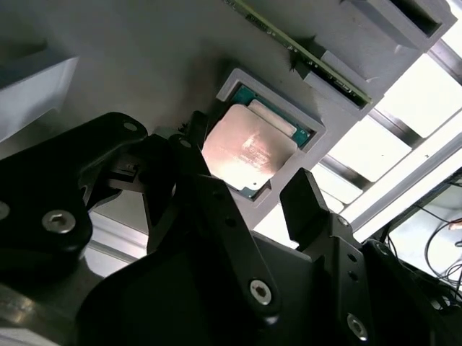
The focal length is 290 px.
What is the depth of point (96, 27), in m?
0.13
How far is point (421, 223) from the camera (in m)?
1.16
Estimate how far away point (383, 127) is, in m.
0.17
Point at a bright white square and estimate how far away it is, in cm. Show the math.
Position in the image: (369, 149)
Edge pixels: (355, 170), (386, 130)
Apparent size = √((386 - 355)² + (170 - 130)²) = 51 px
Real size ≈ 3.1 cm
Depth = focal length × real size / apparent size = 290 × 3.1 / 51 = 17.6 cm
